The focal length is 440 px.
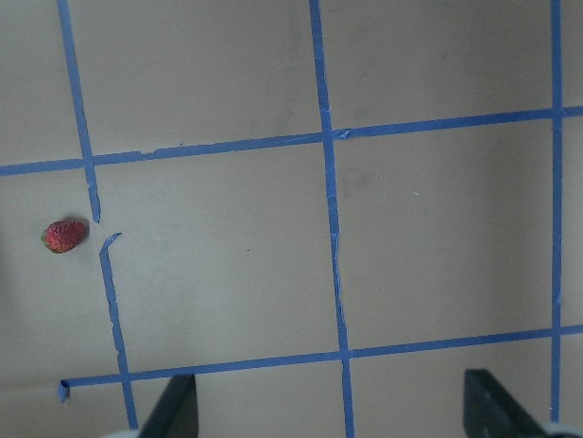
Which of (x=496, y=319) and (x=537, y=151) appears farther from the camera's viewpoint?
(x=496, y=319)

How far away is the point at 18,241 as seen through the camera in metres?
0.46

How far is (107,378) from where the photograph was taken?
1.594ft

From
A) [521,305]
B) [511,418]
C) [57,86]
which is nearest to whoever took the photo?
[511,418]

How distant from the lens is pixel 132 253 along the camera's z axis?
46.2cm

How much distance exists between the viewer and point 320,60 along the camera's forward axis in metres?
0.43

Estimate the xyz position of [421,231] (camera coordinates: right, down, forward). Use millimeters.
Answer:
(138, 13, 463)

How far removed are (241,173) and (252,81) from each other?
3.59 inches

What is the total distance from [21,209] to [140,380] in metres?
0.22

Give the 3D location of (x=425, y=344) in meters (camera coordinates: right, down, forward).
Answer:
(0.149, 0.139, 0.484)

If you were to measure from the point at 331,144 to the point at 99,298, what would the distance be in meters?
0.29

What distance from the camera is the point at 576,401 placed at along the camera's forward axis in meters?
0.50

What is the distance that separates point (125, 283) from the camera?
0.47 meters

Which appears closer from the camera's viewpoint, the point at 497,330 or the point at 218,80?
the point at 218,80

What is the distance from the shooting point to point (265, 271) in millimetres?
468

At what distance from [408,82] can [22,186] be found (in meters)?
0.41

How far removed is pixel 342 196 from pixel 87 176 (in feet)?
0.86

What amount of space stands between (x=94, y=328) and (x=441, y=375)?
386mm

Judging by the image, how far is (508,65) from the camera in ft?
1.43

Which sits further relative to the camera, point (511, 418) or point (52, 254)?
point (52, 254)

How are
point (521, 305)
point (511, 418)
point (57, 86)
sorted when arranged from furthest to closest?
point (521, 305), point (57, 86), point (511, 418)

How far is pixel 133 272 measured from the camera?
0.47 metres

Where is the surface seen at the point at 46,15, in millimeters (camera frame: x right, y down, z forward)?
(-235, -196, 424)
